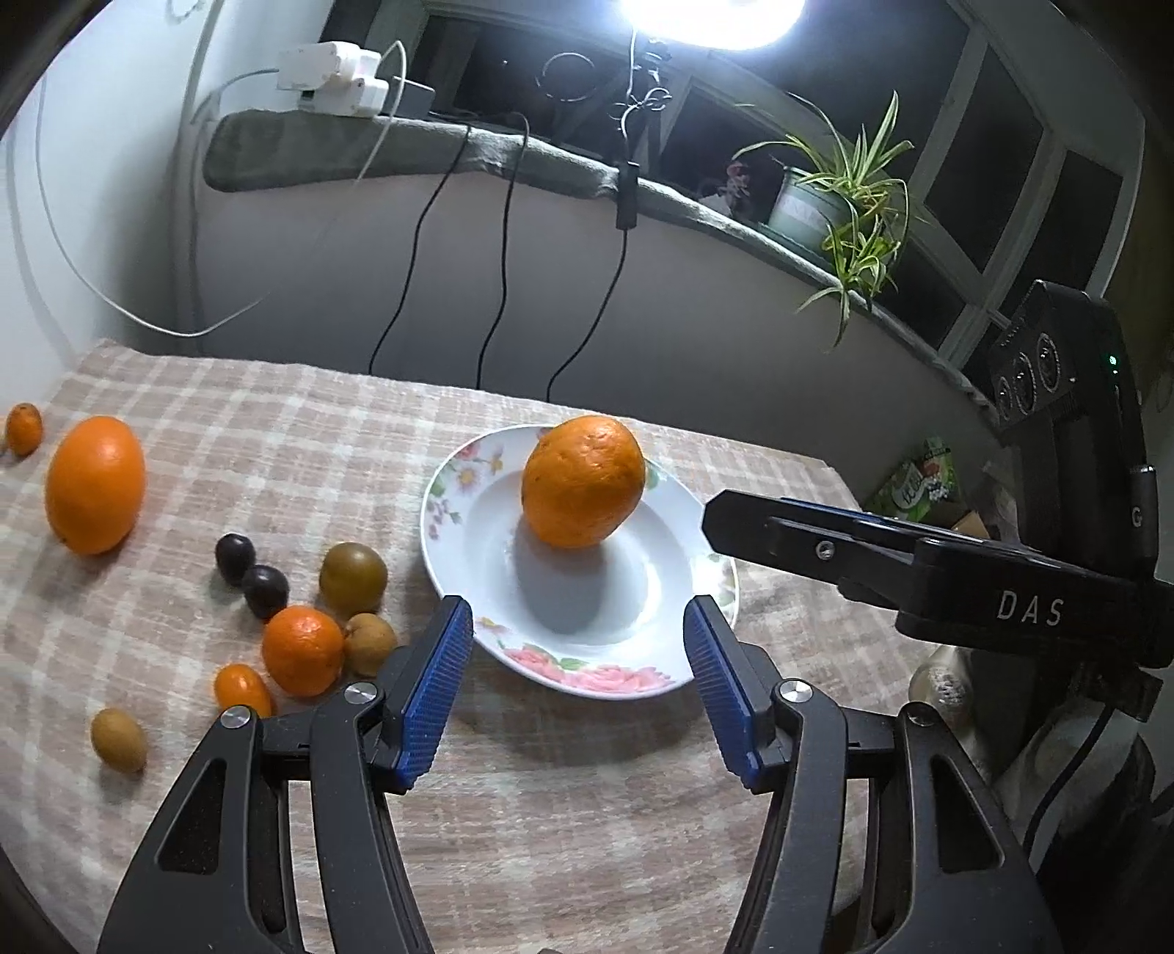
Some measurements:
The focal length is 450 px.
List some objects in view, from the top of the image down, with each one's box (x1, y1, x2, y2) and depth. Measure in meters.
green potted plant: [734, 91, 914, 347]; 0.400 m
orange fruit: [521, 415, 646, 548]; 0.214 m
white floral plate: [420, 426, 739, 699]; 0.233 m
brown round fruit: [319, 542, 387, 618]; 0.181 m
orange fruit: [261, 605, 344, 698]; 0.142 m
brown round fruit: [344, 613, 400, 677]; 0.166 m
orange fruit: [214, 663, 274, 718]; 0.125 m

